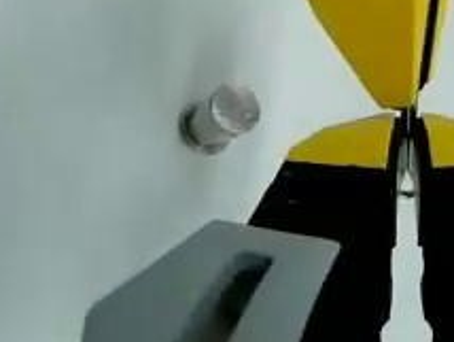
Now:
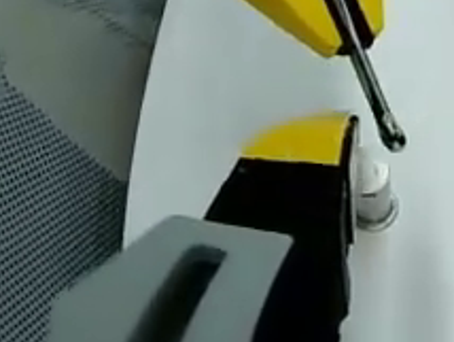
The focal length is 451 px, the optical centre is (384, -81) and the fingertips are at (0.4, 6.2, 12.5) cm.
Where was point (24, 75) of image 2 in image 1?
out of view
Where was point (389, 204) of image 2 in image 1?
[228, 135]
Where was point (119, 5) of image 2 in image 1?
out of view
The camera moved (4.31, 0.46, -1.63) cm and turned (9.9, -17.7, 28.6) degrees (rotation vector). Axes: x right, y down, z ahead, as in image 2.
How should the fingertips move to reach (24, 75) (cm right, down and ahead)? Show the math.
Match in image 1: out of view, so can't triangulate
Depth by eye ~ 19.4 cm
Right of the camera ~ -21.7 cm
Down from the camera ~ 9.4 cm
Offset = (right, down, depth) - fingertips = (-21.7, 9.4, 19.4) - (0.4, 6.2, 12.5) = (-22.1, 3.2, 6.9) cm
If I closed now, would that point be between the fingertips? no
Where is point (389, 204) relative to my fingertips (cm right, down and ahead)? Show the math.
Match in image 1: (228, 135)
Lens distortion: large, but it has little effect on this depth
Without the rotation = (228, 135) rotated by (-9.9, 17.7, -28.6) degrees = (510, 252)
Parallax in x = 510 - 389 = 121 px
Pixels from centre = 510 - 384 = 126 px
Depth = (focal length * move right - pixels from centre * move ahead) / parallax = (451 * 4.31 - 126 * (-1.63)) / 121 = (1943.81 - (-205.38)) / 121 = 2149.19 / 121 = 17.8 cm
Right of the camera ~ 0.2 cm
Down from the camera ~ 13.2 cm
Offset = (right, down, depth) - fingertips = (0.2, 13.2, 17.8) - (0.4, 6.2, 12.5) = (-0.2, 7.0, 5.3) cm
If I closed now, would that point be between the fingertips? no
